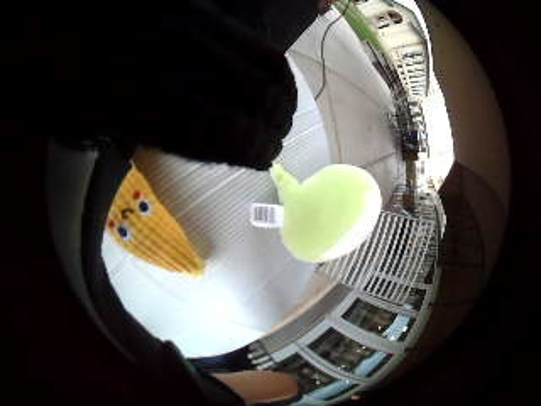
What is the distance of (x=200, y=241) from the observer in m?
0.102

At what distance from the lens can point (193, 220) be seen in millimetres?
97

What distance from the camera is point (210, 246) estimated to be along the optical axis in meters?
0.108

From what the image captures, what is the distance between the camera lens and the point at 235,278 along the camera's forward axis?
128mm

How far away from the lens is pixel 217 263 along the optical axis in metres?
0.114

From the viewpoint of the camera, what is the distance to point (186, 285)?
9.9 cm

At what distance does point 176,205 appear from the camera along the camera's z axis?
0.287ft
